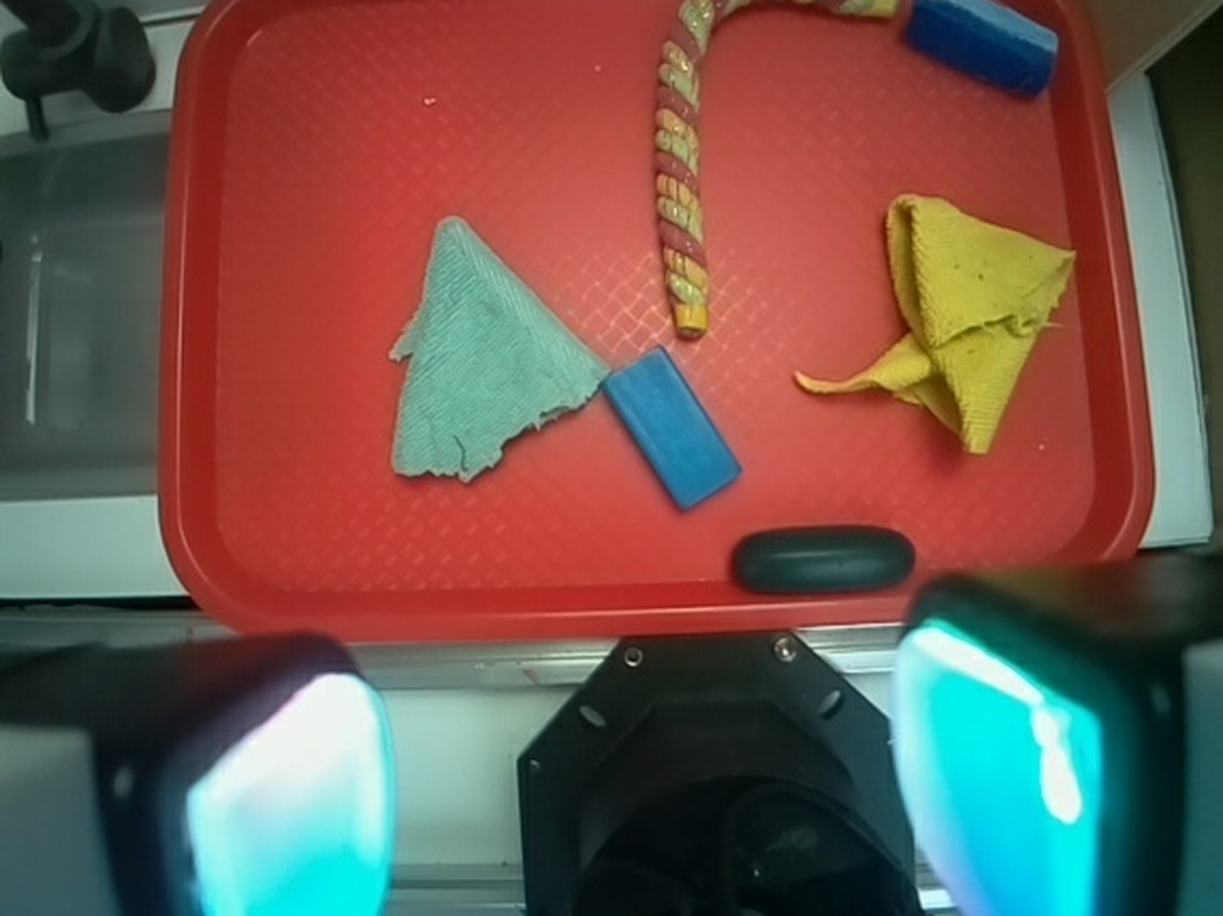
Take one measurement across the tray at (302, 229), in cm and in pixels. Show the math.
True size ≈ 40.7 cm
Edges: (162, 299), (1129, 269)
Size in the image = √((1129 − 162)² + (299 − 269)²) = 967 px
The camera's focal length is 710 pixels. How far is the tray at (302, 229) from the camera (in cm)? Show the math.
Distance from the camera = focal length × true size / size in the image = 710 × 40.7 / 967 = 29.9 cm
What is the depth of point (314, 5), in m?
0.30
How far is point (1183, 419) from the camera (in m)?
0.30
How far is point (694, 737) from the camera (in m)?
0.23
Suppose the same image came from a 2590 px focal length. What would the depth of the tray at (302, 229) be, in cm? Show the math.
Distance from the camera = focal length × true size / size in the image = 2590 × 40.7 / 967 = 109.0 cm
